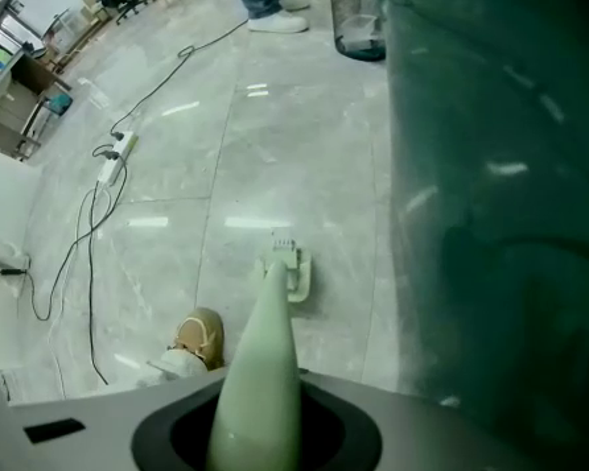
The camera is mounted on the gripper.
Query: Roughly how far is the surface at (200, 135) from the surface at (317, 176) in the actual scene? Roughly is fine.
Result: 0.39 metres
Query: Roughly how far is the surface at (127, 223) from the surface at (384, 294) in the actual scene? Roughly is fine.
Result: 0.75 metres
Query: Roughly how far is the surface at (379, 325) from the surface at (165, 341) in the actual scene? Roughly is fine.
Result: 0.52 metres
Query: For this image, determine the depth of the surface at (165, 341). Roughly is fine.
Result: 0.40 metres
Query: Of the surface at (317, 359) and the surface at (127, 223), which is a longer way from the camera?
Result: the surface at (127, 223)
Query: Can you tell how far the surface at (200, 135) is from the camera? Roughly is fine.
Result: 0.56 metres
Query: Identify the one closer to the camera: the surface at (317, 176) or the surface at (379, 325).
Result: the surface at (379, 325)
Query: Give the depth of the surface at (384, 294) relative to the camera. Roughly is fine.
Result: 0.39 metres
